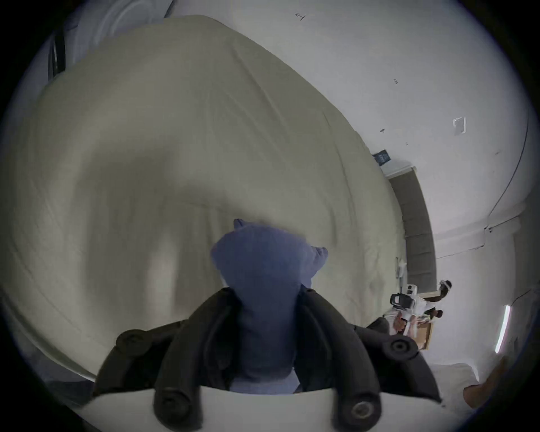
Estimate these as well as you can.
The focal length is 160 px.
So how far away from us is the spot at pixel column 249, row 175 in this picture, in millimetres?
I'd estimate 242 mm.
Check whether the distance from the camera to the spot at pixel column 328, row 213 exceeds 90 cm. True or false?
False
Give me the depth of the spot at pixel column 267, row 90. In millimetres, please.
Estimated at 342 mm.
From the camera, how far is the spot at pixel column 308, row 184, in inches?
That's 13.1 in.
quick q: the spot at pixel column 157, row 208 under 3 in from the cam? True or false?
False
